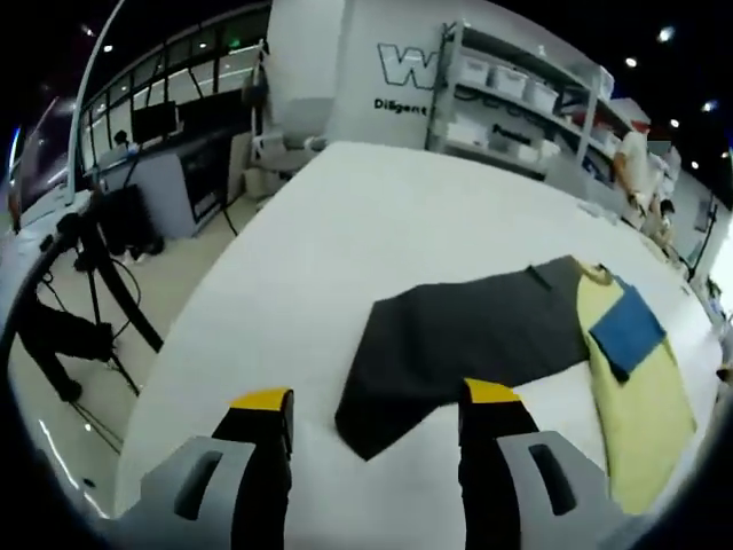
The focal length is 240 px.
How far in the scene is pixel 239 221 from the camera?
1.71 meters

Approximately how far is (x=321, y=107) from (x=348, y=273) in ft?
6.63

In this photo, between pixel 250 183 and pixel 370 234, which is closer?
pixel 370 234

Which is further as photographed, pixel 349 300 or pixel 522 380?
pixel 349 300

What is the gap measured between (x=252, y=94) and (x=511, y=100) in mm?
2188

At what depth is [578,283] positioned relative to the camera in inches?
10.63

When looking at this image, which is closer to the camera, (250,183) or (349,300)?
(349,300)

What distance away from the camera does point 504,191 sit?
0.57 metres

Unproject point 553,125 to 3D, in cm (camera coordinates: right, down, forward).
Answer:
(209.1, -170.9, 179.5)

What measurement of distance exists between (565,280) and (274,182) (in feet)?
7.05

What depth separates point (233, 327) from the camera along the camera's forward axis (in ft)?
0.59

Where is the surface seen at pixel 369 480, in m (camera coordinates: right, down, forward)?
(-0.001, 0.121, 0.105)

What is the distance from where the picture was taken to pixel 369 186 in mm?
452

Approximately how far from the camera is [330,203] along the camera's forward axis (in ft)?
1.23

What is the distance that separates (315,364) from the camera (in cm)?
16.5

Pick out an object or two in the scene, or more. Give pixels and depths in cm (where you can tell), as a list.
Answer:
- dark grey sleeve (470, 345): 18.3 cm
- person (641, 162)
- tripod (85, 264)

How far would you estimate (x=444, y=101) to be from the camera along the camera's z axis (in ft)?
4.87

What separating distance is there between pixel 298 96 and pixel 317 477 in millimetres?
2338
